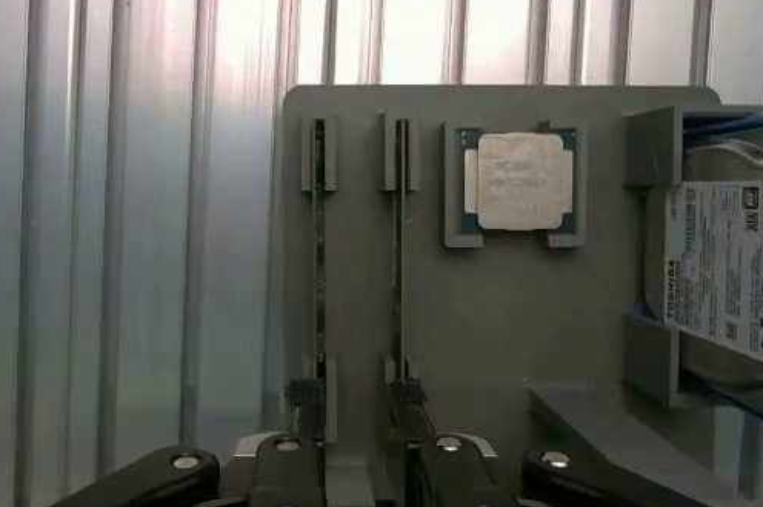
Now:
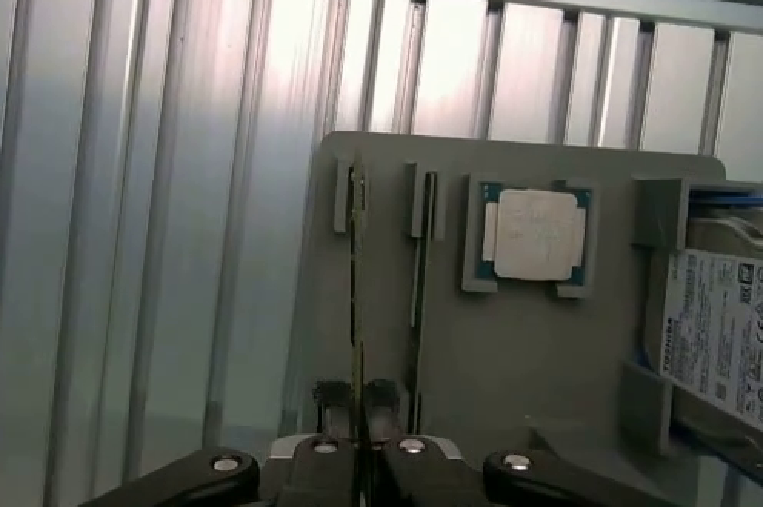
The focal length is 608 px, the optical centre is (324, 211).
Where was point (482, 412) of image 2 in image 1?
[477, 378]
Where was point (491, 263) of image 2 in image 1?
[474, 215]
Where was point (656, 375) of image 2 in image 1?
[660, 324]
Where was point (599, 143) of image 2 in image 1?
[582, 81]
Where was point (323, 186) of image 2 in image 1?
[289, 147]
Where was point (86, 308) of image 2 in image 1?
[46, 296]
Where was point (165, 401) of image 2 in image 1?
[137, 391]
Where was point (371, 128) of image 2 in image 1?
[336, 81]
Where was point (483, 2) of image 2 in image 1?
out of view
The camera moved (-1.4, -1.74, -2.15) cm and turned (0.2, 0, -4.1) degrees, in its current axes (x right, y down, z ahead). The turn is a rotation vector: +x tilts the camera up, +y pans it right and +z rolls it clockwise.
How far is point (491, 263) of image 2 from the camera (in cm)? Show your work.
Same point in image 1: (474, 215)
Lens distortion: small
Corrected for the turn = (474, 215) rotated by (-0.2, 0, 4.1) degrees = (473, 228)
Shift in y = 228 - 263 = -35 px
Pixels from centre = 228 - 211 = 17 px
Depth = (focal length × move down - pixels from centre × move ahead) / shift = (608 × (-1.74) - 17 × (-2.15)) / (-35) = (-1057.92 - (-36.55)) / (-35) = -1021.37 / (-35) = 29.2 cm
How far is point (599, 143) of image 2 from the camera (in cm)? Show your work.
Same point in image 1: (582, 81)
Lens distortion: small
Corrected for the turn = (582, 81) rotated by (-0.2, 0, 4.1) degrees = (590, 102)
Shift in y = 102 - 143 = -41 px
Pixels from centre = 102 - 211 = -109 px
Depth = (focal length × move down - pixels from centre × move ahead) / shift = (608 × (-1.74) - (-109) × (-2.15)) / (-41) = (-1057.92 - 234.35) / (-41) = -1292.27 / (-41) = 31.5 cm
